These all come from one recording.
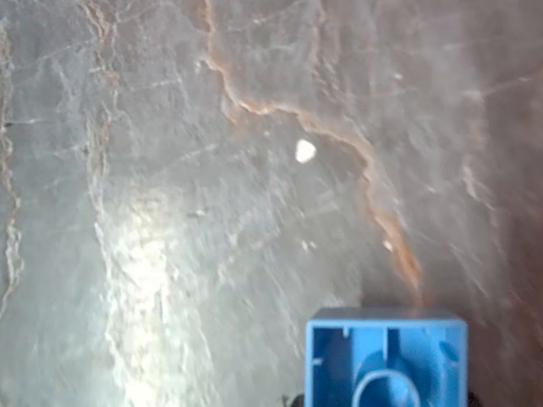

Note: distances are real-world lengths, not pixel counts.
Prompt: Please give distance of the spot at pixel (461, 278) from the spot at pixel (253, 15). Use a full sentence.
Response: The segment joining the spot at pixel (461, 278) and the spot at pixel (253, 15) has a length of 103 mm.

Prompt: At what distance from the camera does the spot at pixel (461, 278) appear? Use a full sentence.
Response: The spot at pixel (461, 278) is at a depth of 115 mm.

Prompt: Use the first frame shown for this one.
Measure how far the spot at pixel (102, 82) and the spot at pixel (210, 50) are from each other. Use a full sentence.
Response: The distance separating the spot at pixel (102, 82) and the spot at pixel (210, 50) is roughly 34 mm.

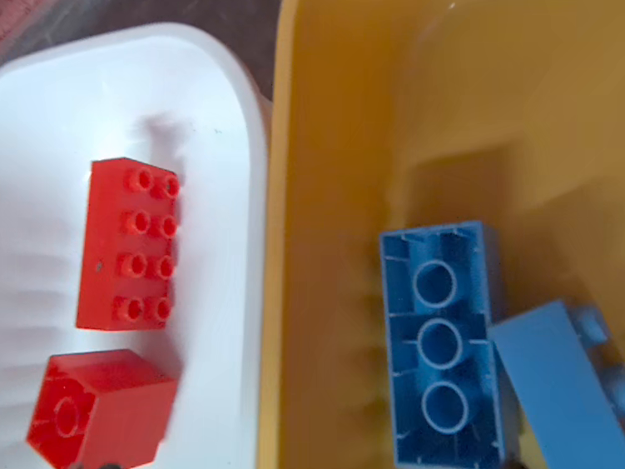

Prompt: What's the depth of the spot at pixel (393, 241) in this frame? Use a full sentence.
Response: The distance from the camera to the spot at pixel (393, 241) is 176 mm.

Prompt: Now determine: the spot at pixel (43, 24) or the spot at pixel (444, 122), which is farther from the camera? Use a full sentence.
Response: Of the spot at pixel (43, 24) and the spot at pixel (444, 122), the more remote from the camera is the spot at pixel (43, 24).

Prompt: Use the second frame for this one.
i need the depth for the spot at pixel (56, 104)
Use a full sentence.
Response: The estimated depth of the spot at pixel (56, 104) from the camera is 226 mm.

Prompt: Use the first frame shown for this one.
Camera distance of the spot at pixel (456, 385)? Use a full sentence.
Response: The photo places the spot at pixel (456, 385) at a depth of 72 mm.

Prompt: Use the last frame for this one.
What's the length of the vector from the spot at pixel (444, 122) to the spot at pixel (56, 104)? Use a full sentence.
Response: A straight line from the spot at pixel (444, 122) to the spot at pixel (56, 104) would be 155 mm long.

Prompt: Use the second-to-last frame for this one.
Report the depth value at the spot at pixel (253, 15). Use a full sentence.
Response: Measured from the camera, the spot at pixel (253, 15) is 137 mm away.

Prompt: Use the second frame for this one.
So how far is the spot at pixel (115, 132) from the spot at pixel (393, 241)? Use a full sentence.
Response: The actual distance between the spot at pixel (115, 132) and the spot at pixel (393, 241) is close to 143 mm.

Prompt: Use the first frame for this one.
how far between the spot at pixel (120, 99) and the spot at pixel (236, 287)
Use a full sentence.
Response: Between the spot at pixel (120, 99) and the spot at pixel (236, 287), the distance is 65 mm.

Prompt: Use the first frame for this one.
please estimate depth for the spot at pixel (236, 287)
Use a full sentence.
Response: In camera coordinates, the spot at pixel (236, 287) has a depth of 126 mm.

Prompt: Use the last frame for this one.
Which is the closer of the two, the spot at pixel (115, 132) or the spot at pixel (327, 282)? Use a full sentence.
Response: Of the spot at pixel (327, 282) and the spot at pixel (115, 132), the one nearer the lens is the spot at pixel (327, 282).

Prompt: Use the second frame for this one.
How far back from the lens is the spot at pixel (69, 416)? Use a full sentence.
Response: The distance between the lens and the spot at pixel (69, 416) is 212 mm.

